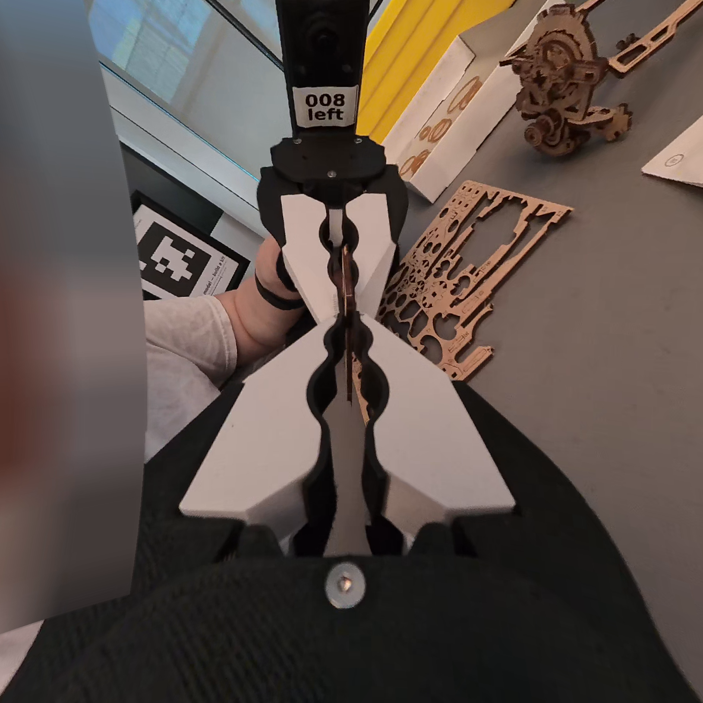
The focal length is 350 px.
Query: Which of the white box at <443, 108> and the punched-out wooden sheet at <475, 287> is at the greater distance from the camera?
Result: the white box
Query: Which of the assembled wooden model at <560, 77> and pixel <420, 252> is at the greater distance from the camera?
Result: pixel <420, 252>
Query: Which of the yellow bin at <443, 18> and pixel <346, 423> is at the greater distance from the camera?
Result: the yellow bin at <443, 18>
Query: Which of pixel <676, 625> and pixel <257, 52> is at the greater distance from the camera?
Result: pixel <257, 52>
Query: Which of pixel <264, 482> and pixel <493, 699> is at the greater distance from the camera?
Result: pixel <264, 482>
Query: For this image, determine the depth of pixel <549, 234>.
Result: about 7.9in
Query: How far is the punched-out wooden sheet at <475, 287> to the yellow bin at <443, 18>?
Result: about 14.9in
